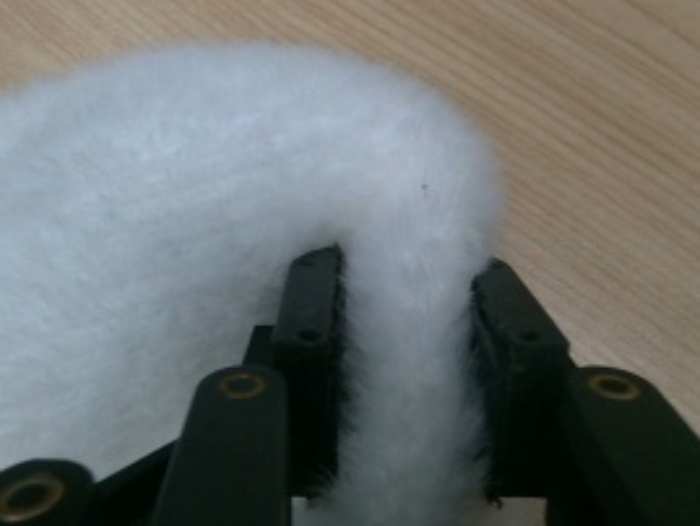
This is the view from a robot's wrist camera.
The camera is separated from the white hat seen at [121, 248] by 9.8 cm.
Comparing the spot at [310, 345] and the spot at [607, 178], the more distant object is the spot at [607, 178].
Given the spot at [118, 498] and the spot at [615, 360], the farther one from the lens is the spot at [615, 360].
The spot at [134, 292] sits 9.7 cm from the camera.
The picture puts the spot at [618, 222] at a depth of 11.6 cm.
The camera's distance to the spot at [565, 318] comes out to 11.3 cm.
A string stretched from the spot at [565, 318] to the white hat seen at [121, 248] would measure 8.5 cm.
